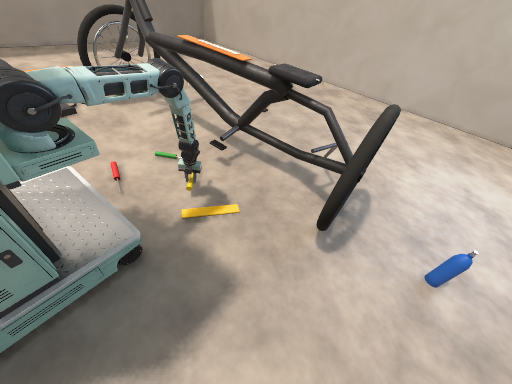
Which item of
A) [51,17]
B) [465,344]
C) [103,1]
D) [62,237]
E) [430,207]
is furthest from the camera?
[103,1]

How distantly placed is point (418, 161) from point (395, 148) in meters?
0.22

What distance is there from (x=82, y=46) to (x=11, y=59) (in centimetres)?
141.5

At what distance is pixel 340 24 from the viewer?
9.377 feet

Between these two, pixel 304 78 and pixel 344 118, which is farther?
pixel 344 118

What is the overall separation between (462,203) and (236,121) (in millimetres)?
1696

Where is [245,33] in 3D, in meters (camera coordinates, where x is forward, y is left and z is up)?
(3.690, 0.176, 2.662)

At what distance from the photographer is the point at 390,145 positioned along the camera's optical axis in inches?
81.60

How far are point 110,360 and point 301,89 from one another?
307.8 centimetres

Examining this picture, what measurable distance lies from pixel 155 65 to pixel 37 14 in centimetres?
316.1

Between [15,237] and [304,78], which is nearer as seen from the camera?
[15,237]

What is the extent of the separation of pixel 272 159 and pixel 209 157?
0.45 m

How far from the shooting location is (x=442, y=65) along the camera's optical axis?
8.138ft

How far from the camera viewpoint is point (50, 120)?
532 mm

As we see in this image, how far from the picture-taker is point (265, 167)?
1.53m

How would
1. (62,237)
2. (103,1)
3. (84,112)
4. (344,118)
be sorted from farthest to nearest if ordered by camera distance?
1. (103,1)
2. (344,118)
3. (84,112)
4. (62,237)

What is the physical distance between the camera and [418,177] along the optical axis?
5.681 ft

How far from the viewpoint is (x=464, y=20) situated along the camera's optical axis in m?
2.23

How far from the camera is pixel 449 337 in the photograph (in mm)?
882

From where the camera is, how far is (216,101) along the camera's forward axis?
147.5 cm

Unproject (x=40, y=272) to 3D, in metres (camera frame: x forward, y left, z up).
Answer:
(0.599, 0.588, -0.220)

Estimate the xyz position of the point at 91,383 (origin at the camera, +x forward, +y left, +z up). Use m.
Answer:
(0.638, 0.478, -0.556)

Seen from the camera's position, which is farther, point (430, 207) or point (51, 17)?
point (51, 17)
